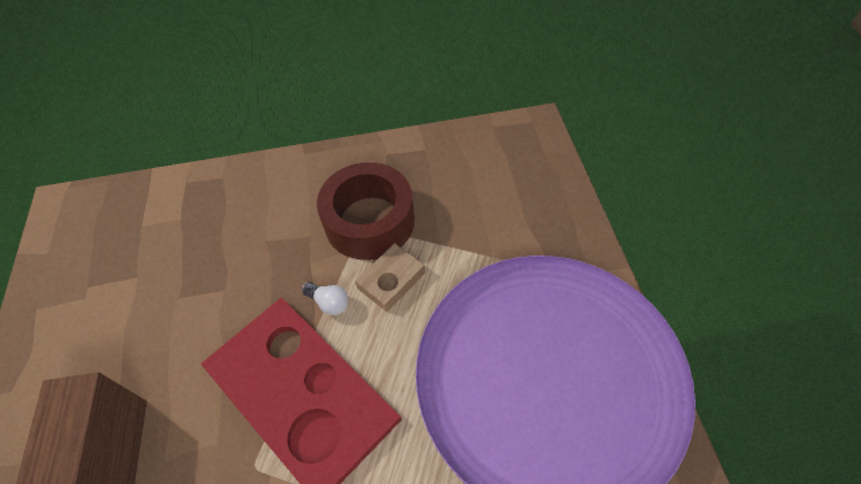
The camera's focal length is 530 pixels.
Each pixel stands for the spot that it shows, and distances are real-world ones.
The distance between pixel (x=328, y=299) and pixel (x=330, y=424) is 13.0 centimetres.
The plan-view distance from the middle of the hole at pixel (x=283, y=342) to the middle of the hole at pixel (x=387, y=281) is 13.1 centimetres.
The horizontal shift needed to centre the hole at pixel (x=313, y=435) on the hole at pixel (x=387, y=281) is 17.9 centimetres.
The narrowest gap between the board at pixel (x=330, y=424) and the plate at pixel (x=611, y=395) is 2.2 centimetres.
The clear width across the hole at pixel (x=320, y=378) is 3.3 centimetres.
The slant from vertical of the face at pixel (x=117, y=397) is 0°.
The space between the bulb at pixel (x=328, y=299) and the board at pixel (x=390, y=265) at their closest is 1.5 centimetres.
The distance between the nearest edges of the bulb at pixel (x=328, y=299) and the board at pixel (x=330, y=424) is 1.9 centimetres.
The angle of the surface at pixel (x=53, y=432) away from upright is 90°.
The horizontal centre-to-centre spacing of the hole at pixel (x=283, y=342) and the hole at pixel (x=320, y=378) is 6.0 centimetres.
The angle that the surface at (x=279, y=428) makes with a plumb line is 90°.
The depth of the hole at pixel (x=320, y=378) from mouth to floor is 0.9 centimetres.
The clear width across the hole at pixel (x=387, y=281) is 2.4 centimetres.
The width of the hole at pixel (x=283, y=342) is 3.7 centimetres.
